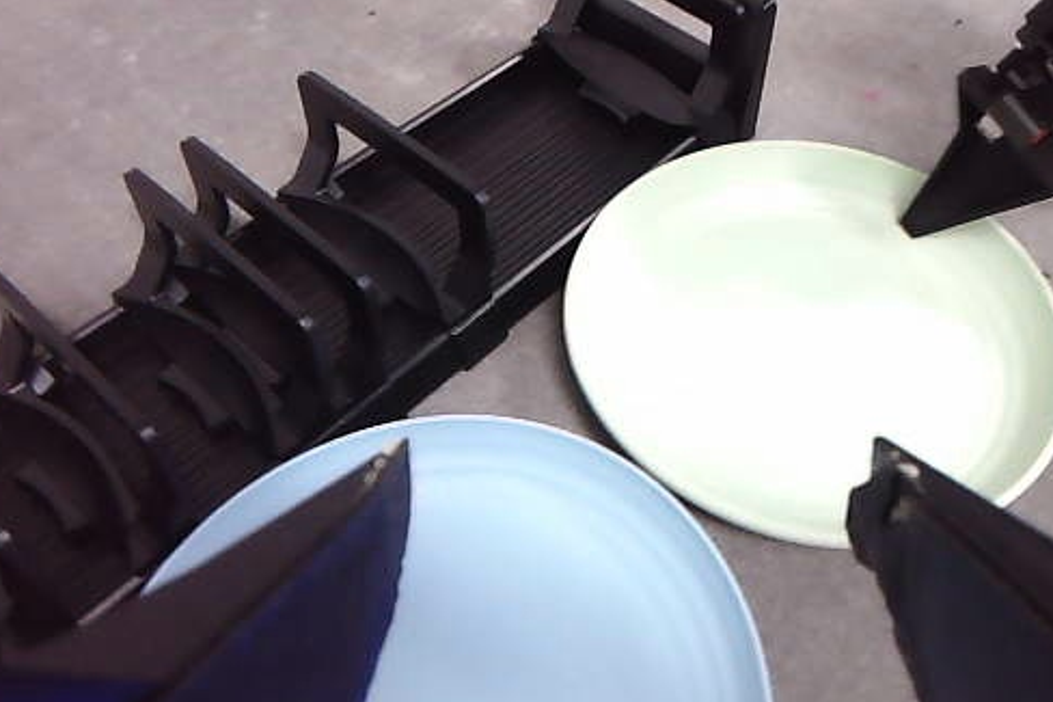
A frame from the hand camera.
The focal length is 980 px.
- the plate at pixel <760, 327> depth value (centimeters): 40.8
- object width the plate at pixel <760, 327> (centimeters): 19.8
